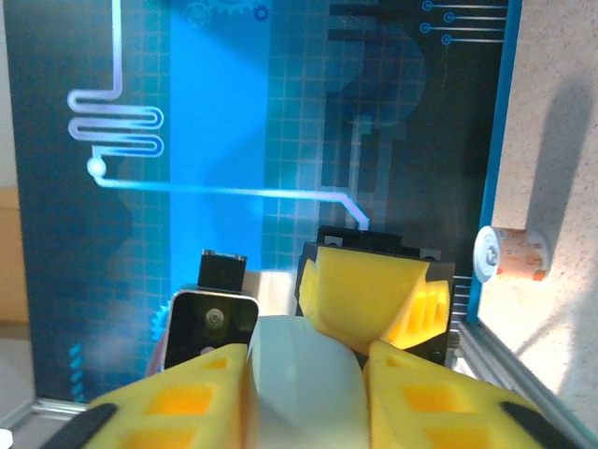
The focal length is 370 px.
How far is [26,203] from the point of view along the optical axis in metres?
0.771

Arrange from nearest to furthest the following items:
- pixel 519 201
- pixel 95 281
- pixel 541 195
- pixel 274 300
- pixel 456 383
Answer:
1. pixel 456 383
2. pixel 274 300
3. pixel 541 195
4. pixel 519 201
5. pixel 95 281

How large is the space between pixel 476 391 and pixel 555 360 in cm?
44.5

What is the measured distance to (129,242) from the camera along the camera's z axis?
762 millimetres

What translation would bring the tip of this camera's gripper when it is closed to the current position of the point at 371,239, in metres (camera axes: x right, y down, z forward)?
(0.032, -0.029, 0.082)

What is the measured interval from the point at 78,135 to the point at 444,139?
719 mm

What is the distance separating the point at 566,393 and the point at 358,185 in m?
0.439

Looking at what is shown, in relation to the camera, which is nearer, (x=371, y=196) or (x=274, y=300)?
(x=274, y=300)

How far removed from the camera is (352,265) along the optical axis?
11.0 cm

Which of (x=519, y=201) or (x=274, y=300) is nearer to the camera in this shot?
(x=274, y=300)

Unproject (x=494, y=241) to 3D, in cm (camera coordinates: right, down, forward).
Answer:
(24.2, 1.7, 45.4)

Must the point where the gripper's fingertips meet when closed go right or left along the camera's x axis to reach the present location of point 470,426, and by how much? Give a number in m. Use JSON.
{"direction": "right", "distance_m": 0.026}

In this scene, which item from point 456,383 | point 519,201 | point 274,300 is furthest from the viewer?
point 519,201

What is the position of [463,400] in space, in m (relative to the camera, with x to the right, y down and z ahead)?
(0.031, 0.033, 0.069)

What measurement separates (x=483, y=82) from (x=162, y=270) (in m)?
0.718

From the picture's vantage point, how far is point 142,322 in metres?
0.790

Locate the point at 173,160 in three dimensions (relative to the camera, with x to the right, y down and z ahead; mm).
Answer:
(-252, -135, 724)

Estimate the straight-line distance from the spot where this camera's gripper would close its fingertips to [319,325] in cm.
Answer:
1.0

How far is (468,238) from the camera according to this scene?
2.274 ft

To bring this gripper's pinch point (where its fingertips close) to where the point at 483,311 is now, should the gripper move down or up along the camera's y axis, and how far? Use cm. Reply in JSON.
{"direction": "down", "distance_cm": 10.7}

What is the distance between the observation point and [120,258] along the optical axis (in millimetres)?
770

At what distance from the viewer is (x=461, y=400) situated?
0.070m

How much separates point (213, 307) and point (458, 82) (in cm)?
65.4

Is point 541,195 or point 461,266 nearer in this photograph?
point 541,195

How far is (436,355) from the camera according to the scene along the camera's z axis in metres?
0.157

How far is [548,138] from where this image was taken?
18.12 inches

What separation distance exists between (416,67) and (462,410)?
2.277 ft
